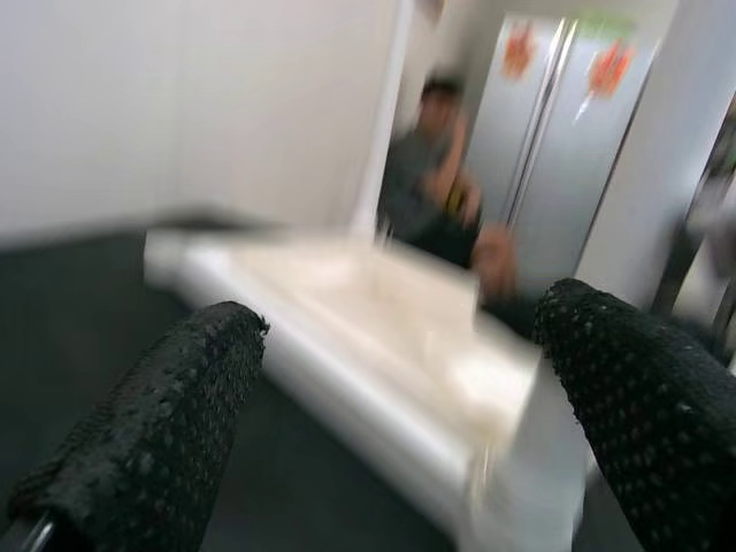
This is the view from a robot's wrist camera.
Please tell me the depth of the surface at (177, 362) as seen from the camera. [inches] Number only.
2.7
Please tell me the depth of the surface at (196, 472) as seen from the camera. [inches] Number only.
2.6
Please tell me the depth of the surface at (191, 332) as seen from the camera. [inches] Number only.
3.1
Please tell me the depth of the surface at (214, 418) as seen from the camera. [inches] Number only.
2.9
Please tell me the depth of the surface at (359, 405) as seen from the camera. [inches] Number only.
13.9
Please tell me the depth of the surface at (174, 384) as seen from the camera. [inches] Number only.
2.6
